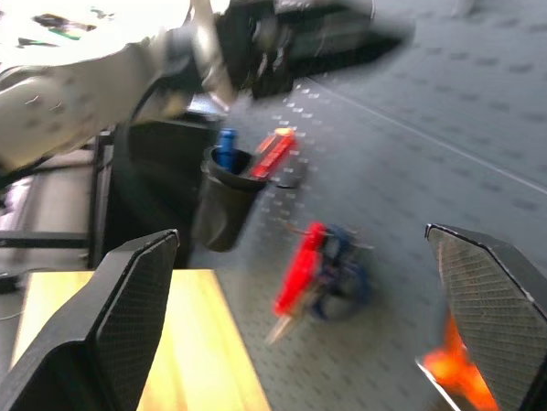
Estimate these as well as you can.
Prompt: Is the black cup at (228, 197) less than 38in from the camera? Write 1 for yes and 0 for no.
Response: 1

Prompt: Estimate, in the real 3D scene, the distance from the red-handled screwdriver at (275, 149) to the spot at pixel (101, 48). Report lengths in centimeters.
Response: Approx. 24.4cm

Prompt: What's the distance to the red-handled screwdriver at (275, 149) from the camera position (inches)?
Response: Approx. 17.4in

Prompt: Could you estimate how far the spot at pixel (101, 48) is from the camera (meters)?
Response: Approx. 0.228m

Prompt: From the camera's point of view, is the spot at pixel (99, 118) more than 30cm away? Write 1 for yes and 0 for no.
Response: 0

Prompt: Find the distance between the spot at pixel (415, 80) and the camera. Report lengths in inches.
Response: Approx. 11.6in

